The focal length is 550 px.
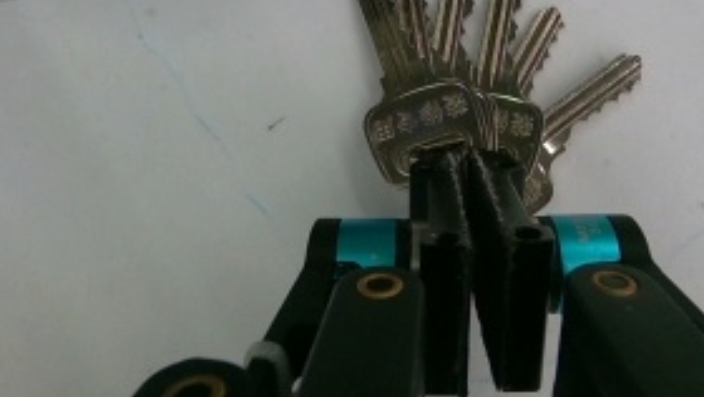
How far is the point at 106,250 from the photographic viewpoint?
0.121 m

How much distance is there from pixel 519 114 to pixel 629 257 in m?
0.047

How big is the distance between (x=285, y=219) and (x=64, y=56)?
6.2 centimetres

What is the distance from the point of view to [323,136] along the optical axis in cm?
12.2

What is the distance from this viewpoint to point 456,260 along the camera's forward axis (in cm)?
7.8

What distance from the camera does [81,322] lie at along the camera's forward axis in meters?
0.120

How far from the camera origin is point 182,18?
0.126m

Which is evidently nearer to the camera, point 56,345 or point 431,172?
point 431,172

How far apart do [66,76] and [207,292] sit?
0.188 ft

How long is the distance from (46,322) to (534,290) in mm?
100

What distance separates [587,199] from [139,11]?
109mm

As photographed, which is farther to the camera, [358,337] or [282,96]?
[282,96]

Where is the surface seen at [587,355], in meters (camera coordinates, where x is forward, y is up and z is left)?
(0.063, -0.019, -0.028)

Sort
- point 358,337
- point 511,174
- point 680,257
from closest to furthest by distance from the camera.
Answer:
point 358,337 < point 511,174 < point 680,257

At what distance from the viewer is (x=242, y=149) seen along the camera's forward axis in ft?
0.401

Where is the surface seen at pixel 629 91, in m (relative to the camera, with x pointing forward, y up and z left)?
(0.119, 0.025, -0.064)

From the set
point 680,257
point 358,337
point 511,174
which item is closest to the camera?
point 358,337

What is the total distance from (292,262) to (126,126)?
0.155 feet

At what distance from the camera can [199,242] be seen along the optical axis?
0.121m

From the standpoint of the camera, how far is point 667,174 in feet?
0.386

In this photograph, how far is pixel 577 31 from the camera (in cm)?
12.2

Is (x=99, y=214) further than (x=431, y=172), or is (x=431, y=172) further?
(x=99, y=214)

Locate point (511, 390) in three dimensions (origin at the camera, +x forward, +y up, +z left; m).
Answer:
(0.081, -0.029, -0.024)
